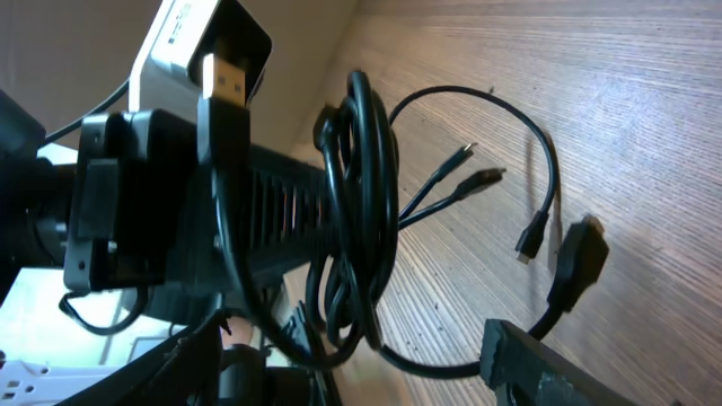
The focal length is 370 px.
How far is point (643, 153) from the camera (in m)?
0.247
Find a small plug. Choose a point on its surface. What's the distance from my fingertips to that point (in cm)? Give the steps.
Where the fingertips would meet: pixel (356, 336), depth ≈ 9.5 cm
Small plug: pixel (533, 235), depth ≈ 29.7 cm
Ahead = object depth - fingertip depth = 29.7 - 9.5 = 20.2 cm
Right of the fingertips ≈ 14.4 cm
Down from the fingertips ≈ -0.8 cm
Distance = sqrt(ahead^2 + right^2 + down^2) = sqrt(20.2^2 + 14.4^2 + (-0.8)^2) = 24.8 cm
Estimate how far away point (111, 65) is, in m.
0.702
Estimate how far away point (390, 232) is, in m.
0.123
